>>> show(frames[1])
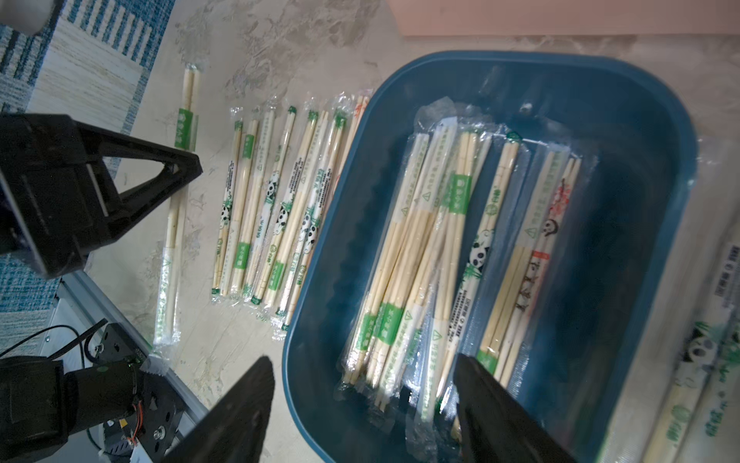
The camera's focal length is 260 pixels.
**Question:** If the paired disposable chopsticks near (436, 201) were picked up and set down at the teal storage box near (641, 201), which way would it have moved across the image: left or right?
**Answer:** Right

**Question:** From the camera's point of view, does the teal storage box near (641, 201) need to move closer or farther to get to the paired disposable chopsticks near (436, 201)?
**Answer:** Farther

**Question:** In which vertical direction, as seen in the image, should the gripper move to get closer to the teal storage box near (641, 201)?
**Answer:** Up

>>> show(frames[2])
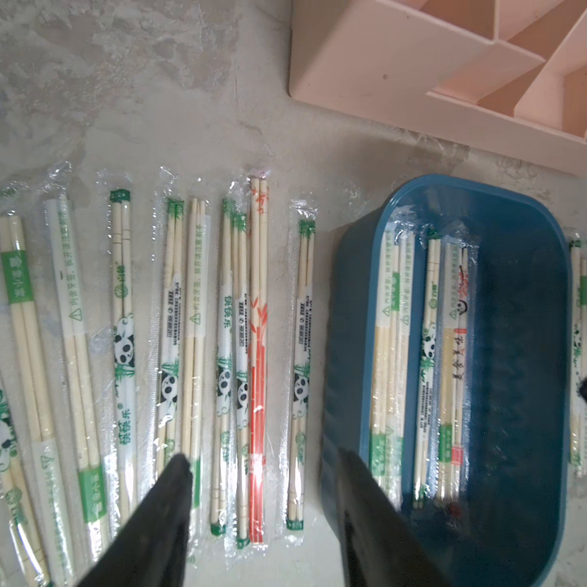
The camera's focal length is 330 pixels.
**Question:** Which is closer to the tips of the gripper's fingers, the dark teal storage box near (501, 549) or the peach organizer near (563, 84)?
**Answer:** The dark teal storage box

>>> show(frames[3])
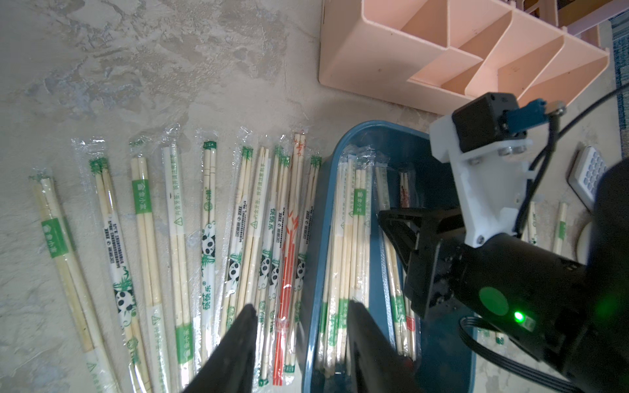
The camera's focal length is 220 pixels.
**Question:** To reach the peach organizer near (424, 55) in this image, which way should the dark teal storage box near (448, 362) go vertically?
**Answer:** Up

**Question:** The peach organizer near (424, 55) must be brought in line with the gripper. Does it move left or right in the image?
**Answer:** Left

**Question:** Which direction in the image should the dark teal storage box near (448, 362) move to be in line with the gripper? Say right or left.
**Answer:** Left

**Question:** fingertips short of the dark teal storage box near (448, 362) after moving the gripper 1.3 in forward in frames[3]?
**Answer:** Yes

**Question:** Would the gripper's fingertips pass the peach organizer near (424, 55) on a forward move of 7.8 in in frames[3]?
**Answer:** Yes

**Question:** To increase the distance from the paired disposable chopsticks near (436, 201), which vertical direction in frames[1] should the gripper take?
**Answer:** Down

